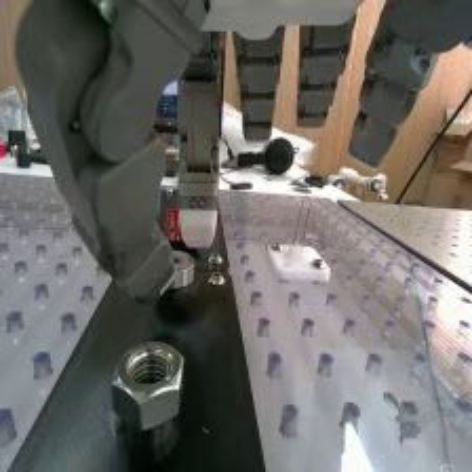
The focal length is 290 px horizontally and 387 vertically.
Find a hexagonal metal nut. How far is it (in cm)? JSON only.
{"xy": [146, 386], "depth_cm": 7.5}
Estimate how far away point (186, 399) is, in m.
0.096
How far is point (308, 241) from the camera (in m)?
0.265
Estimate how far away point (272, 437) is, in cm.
9.8
